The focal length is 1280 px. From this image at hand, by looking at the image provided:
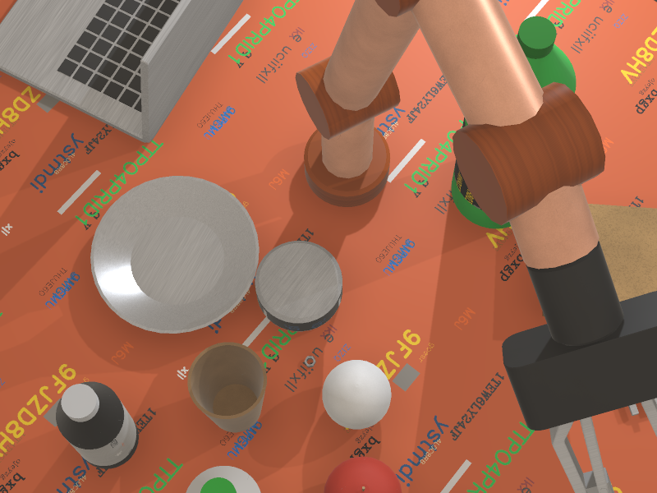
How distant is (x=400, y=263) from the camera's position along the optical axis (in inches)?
50.43

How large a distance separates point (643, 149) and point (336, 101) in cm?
38.2

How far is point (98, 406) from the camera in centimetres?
109.4

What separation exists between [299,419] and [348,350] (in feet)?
0.273

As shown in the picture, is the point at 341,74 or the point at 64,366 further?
the point at 64,366

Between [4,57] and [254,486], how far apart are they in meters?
0.559

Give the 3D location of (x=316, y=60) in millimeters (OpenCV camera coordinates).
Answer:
(-13, -198, 1364)

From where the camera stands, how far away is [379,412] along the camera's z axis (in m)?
1.179

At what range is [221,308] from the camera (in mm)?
1244

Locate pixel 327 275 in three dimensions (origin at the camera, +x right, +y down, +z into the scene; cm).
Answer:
(-0.1, 2.8, 124.0)

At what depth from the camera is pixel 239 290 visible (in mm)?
1250

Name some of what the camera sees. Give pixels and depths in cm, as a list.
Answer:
- ball (356,394): 116.7 cm
- cup (228,385): 123.3 cm

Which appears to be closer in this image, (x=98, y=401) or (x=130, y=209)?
(x=98, y=401)

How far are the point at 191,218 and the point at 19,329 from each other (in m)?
0.202

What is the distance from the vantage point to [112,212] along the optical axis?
1.278 meters

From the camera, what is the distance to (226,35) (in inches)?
54.18

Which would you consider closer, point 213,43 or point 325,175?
point 325,175

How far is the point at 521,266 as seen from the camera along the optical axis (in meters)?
1.278
